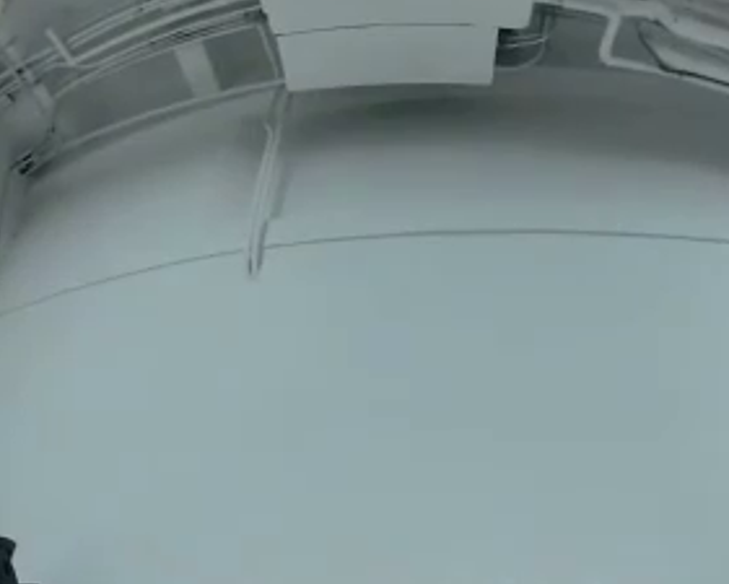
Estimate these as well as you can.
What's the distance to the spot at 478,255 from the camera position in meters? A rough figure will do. 1.20
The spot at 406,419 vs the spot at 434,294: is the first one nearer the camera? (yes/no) Yes
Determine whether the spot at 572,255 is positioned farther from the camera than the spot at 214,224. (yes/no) No
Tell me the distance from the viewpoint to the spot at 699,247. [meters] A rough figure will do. 1.07
